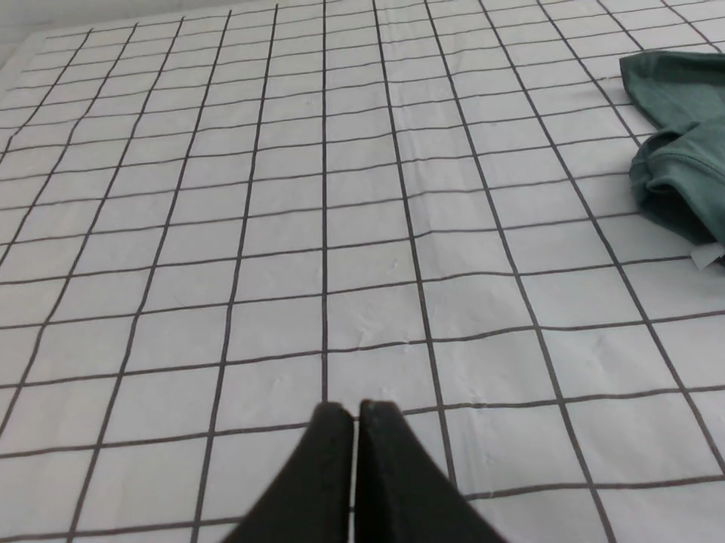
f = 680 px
Q1. Hey, which is nearer the camera, pixel x=530, y=520 or pixel x=426, y=261?
A1. Pixel x=530, y=520 sits closer.

Q2. Work out how far pixel x=426, y=261 is from pixel x=1, y=99. (Unit: millimetres)
A2. I'd say 427 mm.

Q3. Can you measure pixel x=184, y=60 to pixel x=711, y=25, in millimetres?
A3. Straight line: 424 mm.

Q4. Quick one: depth of pixel x=185, y=337, in millimetres?
A4. Maybe 327 mm.

